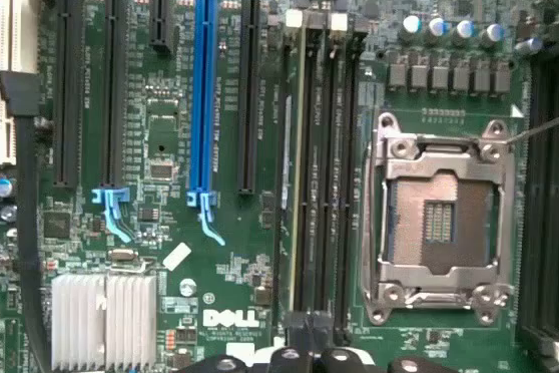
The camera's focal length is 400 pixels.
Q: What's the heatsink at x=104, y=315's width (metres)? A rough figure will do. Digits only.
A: 0.04
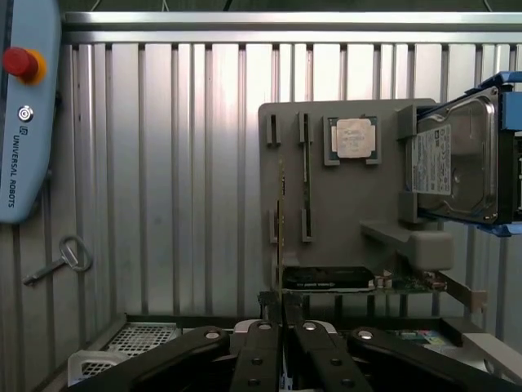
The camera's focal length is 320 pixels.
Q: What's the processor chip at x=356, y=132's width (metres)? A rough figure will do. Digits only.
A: 0.04
